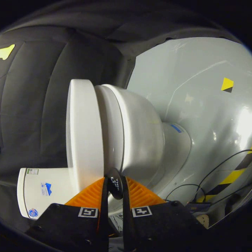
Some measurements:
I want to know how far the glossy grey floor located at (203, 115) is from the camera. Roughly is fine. 33 centimeters.
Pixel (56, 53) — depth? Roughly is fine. 50 centimeters.
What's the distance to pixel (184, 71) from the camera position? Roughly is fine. 40 centimeters.
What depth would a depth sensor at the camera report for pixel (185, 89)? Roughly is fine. 40 centimeters.
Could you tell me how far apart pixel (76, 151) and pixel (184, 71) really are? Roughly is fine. 52 centimeters.
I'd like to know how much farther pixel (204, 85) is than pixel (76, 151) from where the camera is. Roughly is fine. 22 centimeters.
